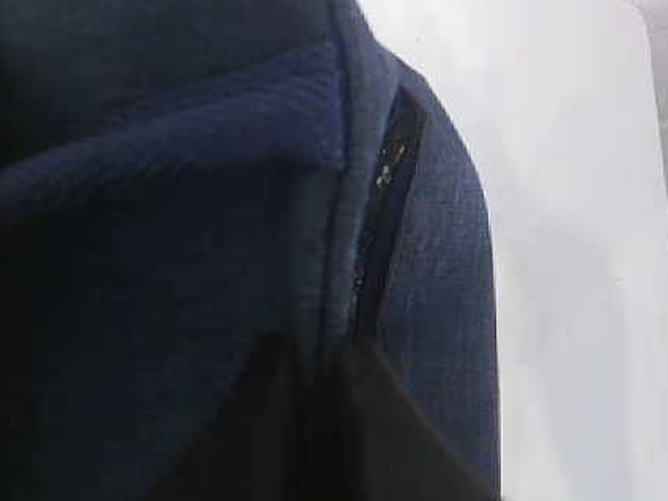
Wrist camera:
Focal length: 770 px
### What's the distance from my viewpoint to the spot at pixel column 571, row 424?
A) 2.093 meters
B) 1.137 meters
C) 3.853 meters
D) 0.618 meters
D

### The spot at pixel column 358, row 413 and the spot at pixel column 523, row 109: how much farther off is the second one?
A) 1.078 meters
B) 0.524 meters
B

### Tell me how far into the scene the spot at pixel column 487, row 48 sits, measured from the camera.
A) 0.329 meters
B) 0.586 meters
B

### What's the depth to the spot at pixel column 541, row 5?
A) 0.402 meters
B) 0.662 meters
B

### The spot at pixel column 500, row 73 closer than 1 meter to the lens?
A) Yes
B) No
A

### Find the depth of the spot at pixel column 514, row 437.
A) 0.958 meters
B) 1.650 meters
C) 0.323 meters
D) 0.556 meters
D

